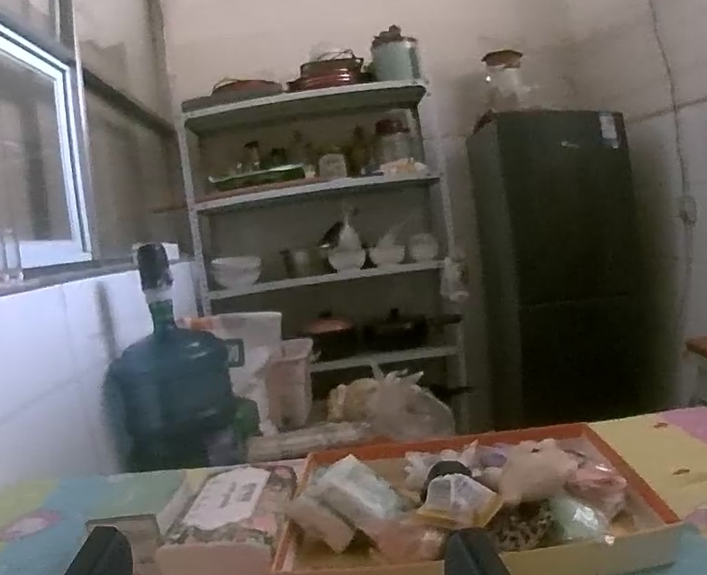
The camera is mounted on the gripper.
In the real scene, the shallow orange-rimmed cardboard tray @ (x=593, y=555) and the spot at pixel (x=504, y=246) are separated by 184 centimeters, point to point.
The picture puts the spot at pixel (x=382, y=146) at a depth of 239 centimeters.
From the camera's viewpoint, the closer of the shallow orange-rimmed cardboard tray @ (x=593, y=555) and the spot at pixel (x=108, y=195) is the shallow orange-rimmed cardboard tray @ (x=593, y=555).
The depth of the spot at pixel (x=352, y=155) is 240 centimeters.
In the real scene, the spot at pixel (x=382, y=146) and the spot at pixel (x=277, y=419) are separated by 132 centimeters, point to point.
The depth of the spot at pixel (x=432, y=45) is 245 centimeters.
